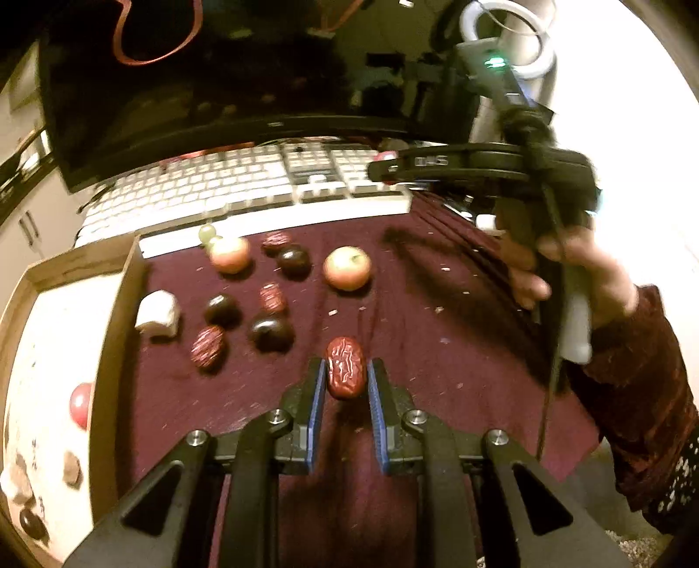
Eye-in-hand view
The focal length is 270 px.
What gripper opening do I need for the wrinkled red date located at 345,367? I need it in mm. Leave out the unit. 17
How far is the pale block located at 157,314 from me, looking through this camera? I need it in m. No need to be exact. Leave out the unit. 0.15
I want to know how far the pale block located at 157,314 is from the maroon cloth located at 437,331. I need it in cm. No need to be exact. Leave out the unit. 21
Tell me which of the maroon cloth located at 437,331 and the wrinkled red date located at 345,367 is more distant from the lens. maroon cloth
